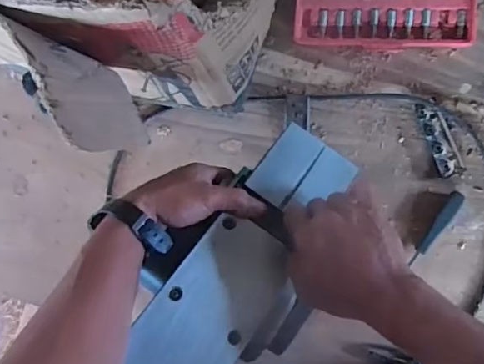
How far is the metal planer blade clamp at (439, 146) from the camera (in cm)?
64.6
